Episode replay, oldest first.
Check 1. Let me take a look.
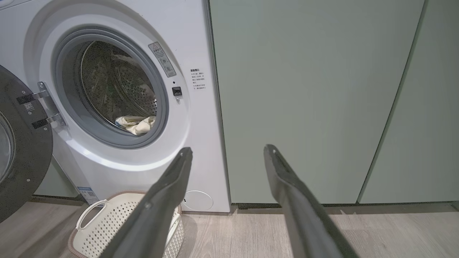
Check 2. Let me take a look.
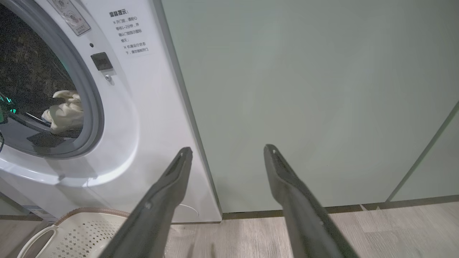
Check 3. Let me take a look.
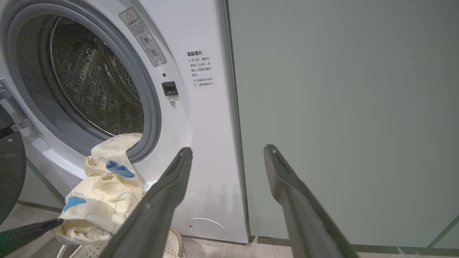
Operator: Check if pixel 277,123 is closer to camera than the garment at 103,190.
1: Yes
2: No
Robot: 1
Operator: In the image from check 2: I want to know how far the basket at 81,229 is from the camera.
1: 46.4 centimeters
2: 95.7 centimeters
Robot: 1
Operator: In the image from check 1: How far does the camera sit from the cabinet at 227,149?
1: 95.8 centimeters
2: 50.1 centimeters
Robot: 2
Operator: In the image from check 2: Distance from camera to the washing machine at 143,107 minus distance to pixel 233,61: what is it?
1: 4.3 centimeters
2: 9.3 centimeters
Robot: 1
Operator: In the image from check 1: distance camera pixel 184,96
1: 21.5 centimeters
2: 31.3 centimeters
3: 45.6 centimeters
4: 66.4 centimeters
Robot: 3
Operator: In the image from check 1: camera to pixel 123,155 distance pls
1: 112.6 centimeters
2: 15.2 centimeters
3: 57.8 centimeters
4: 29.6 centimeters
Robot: 3
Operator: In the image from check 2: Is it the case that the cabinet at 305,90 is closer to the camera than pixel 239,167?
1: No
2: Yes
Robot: 2
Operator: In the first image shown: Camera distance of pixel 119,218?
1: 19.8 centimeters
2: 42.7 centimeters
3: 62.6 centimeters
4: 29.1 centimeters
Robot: 3
